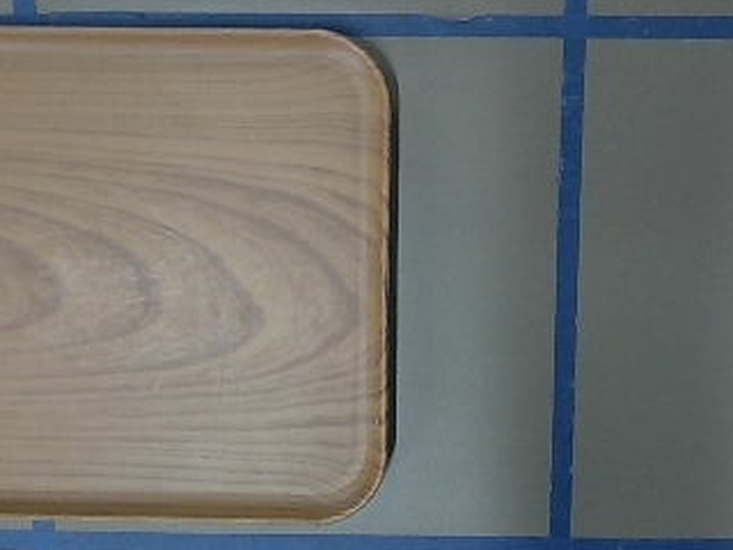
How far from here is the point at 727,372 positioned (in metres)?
0.48

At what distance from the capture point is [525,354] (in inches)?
19.28

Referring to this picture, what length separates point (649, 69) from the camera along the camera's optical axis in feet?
1.52

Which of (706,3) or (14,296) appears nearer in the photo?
(706,3)

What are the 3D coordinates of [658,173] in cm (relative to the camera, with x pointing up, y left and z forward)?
(4.5, -13.0, 47.1)

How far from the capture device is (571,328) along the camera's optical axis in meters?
0.49

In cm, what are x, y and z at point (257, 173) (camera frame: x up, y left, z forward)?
(4.6, 4.8, 47.9)

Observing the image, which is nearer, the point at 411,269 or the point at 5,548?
the point at 411,269

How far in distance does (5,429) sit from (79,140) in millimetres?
139

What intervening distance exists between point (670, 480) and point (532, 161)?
162 millimetres

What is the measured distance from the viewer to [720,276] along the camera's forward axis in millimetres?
477

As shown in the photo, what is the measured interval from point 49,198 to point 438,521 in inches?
9.14

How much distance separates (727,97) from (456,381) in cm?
17.6

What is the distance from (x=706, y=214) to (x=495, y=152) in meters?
0.10

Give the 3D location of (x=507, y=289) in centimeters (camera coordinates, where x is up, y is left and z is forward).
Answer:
(-0.7, -6.4, 48.5)

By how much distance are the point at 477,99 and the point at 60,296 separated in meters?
0.21

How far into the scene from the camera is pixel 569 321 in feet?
1.59

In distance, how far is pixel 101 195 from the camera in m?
0.48

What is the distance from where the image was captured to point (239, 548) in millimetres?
515

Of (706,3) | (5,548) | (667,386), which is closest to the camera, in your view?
(706,3)

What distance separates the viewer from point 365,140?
0.47 m

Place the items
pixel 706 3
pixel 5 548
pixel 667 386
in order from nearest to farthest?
pixel 706 3
pixel 667 386
pixel 5 548

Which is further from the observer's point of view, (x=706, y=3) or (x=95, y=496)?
(x=95, y=496)
